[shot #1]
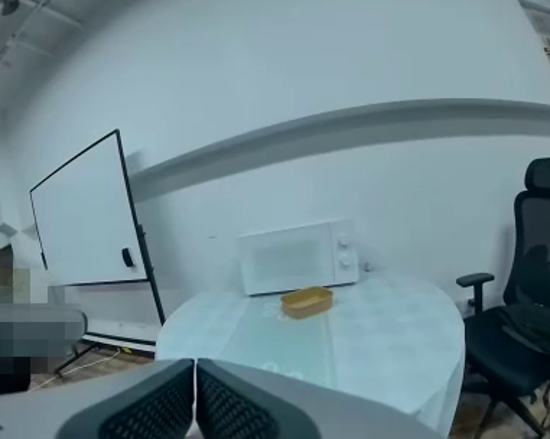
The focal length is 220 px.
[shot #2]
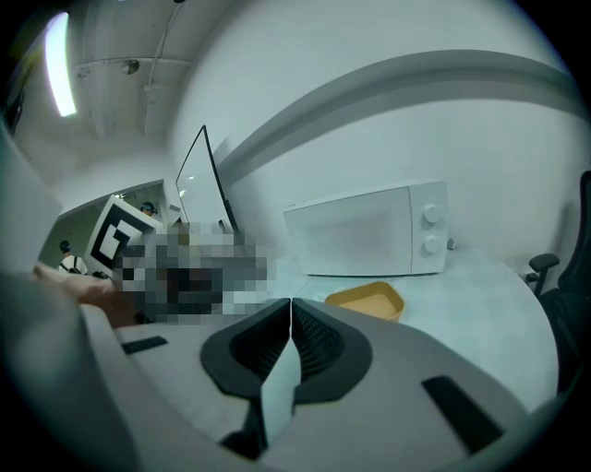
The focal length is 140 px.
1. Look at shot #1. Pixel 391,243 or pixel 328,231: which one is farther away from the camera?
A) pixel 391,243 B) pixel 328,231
A
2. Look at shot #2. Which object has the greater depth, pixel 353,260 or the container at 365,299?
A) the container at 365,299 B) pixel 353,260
B
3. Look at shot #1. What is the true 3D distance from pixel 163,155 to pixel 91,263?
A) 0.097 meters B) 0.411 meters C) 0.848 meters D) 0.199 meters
C
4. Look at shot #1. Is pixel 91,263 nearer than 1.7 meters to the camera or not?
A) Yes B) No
A
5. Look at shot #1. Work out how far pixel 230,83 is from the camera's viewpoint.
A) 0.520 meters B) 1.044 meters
B
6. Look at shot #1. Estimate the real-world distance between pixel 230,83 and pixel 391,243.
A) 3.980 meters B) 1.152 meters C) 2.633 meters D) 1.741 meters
B
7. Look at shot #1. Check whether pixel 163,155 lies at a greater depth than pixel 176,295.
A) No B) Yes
A
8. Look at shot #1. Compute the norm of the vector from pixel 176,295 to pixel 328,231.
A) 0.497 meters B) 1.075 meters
B
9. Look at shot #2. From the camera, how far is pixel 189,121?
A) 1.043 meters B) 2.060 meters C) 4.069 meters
A
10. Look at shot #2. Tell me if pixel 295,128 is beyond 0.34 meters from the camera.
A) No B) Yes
B
